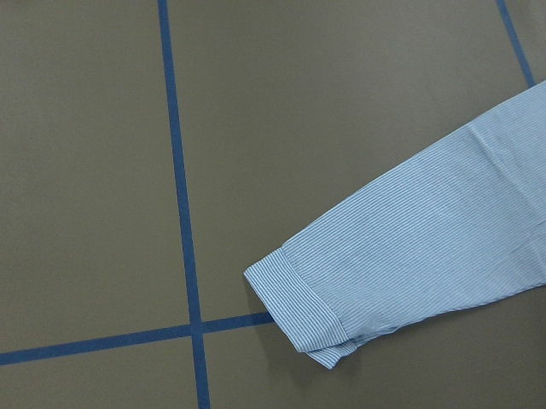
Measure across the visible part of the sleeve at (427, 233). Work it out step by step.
True size ~ 15.0 cm
Opposite edges: (390, 170), (472, 307)
Apparent size = sqrt((472 - 390)**2 + (307 - 170)**2) = 160 px
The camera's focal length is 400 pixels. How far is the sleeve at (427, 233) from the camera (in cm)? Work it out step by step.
Depth = focal length * true size / apparent size = 400 * 15.0 / 160 = 37.5 cm
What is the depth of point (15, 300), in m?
0.348
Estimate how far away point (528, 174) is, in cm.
41.4
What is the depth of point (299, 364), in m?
0.351
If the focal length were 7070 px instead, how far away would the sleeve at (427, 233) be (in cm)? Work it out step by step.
Depth = focal length * true size / apparent size = 7070 * 15.0 / 160 = 662.8 cm
